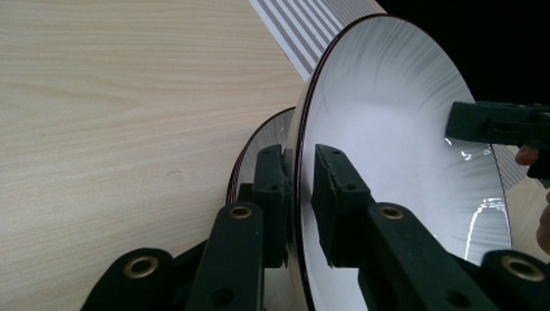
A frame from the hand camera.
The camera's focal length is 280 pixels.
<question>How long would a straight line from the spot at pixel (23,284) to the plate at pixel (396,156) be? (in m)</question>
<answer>0.201</answer>
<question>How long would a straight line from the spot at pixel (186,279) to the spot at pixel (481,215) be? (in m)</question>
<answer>0.205</answer>
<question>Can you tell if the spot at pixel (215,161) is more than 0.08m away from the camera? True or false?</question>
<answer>true</answer>
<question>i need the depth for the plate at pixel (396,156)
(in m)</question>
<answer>0.179</answer>
